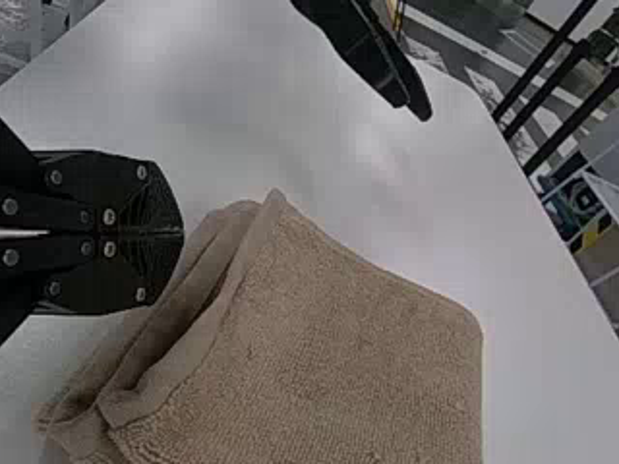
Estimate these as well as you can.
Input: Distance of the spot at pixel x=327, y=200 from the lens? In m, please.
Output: 0.379 m
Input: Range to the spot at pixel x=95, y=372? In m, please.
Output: 0.199 m
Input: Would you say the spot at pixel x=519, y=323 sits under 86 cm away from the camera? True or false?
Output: true
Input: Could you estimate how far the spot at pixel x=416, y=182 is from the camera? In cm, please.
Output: 46.8 cm
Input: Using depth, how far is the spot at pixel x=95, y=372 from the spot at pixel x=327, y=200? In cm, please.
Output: 23.4 cm
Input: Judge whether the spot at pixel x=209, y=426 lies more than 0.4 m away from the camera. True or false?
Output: false
